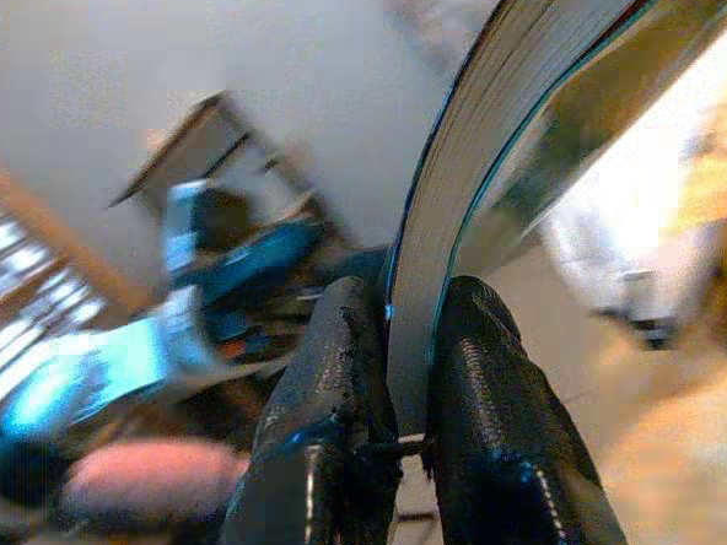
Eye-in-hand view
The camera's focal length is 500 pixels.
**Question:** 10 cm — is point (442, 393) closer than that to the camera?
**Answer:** yes

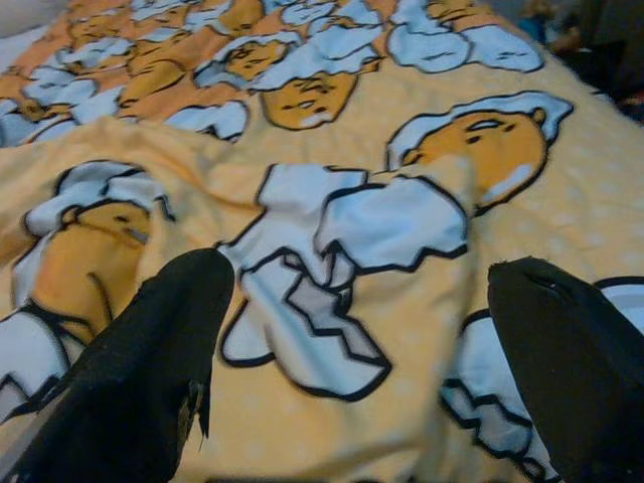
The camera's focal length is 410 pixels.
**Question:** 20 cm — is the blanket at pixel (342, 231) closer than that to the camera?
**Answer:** no

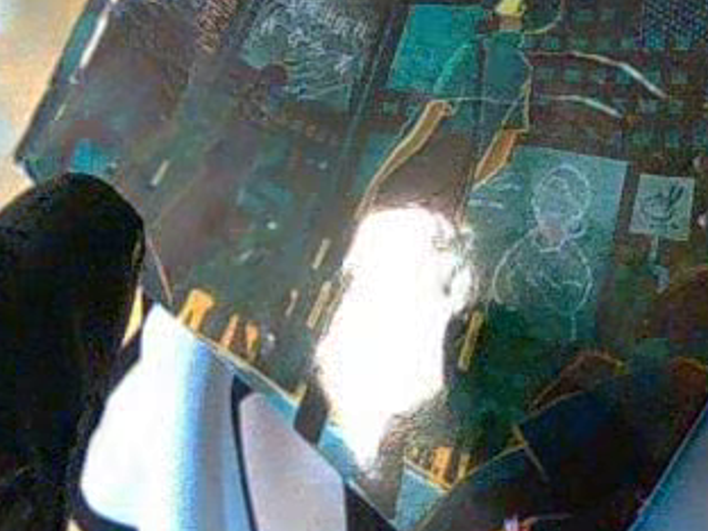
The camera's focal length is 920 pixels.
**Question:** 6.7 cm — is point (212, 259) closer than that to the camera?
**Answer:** no

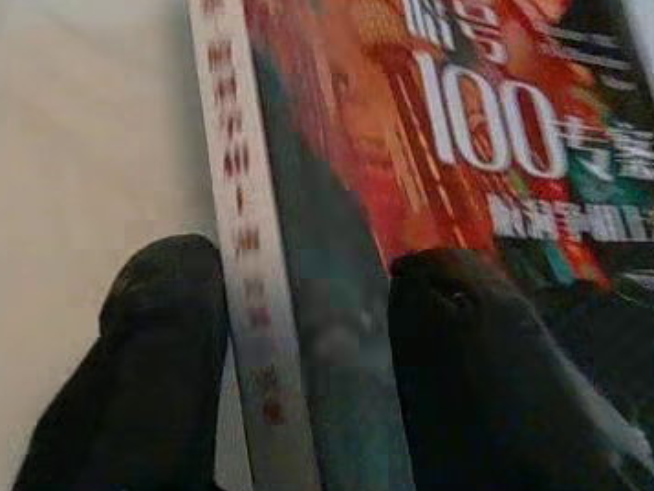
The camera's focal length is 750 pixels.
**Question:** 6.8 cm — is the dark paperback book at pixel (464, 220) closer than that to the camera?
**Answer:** no

